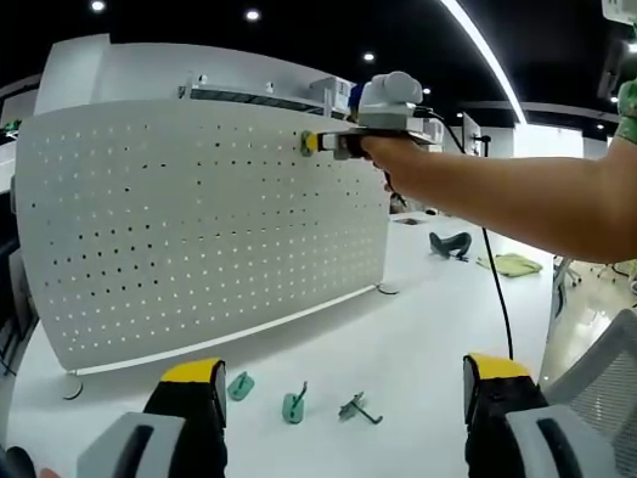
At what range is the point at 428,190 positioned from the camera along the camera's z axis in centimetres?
24.8

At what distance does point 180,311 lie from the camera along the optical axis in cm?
33.5

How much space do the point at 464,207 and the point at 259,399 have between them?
327 mm

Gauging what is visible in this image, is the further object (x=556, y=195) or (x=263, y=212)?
(x=263, y=212)

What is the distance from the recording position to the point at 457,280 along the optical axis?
652 mm

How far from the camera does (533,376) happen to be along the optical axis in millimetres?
251

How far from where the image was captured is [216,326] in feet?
1.24

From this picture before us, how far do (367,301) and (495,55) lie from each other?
3127 mm

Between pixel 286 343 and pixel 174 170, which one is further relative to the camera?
pixel 286 343

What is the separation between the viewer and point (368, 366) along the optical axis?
1.118 ft

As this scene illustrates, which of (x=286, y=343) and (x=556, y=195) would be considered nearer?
(x=556, y=195)

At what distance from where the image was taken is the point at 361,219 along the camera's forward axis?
538 millimetres

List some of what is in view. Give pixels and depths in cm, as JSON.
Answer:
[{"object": "white tabletop", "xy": [432, 320], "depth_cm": 45.7}]

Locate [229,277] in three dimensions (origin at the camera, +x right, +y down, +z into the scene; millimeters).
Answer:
(-139, 59, 379)

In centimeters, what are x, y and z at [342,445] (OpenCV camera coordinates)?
(1.9, 22.0, 20.8)

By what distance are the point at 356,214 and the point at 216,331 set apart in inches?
13.77

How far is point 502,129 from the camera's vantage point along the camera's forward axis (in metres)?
4.31

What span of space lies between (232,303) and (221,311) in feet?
0.08
